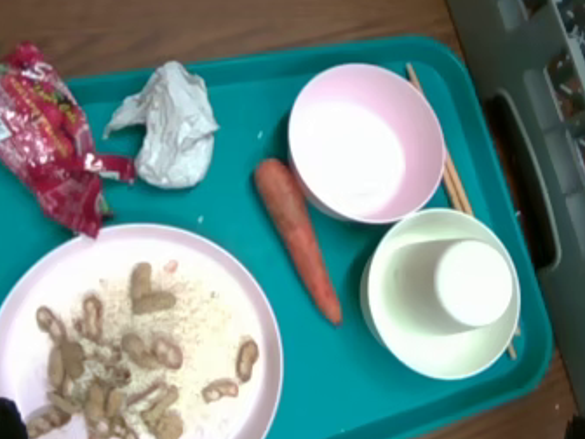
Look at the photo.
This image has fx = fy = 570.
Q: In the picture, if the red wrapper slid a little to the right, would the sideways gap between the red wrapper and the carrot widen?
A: no
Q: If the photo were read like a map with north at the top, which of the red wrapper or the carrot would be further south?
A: the carrot
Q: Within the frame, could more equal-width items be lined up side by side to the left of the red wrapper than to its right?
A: no
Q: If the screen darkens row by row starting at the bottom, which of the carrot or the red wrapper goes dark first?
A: the carrot
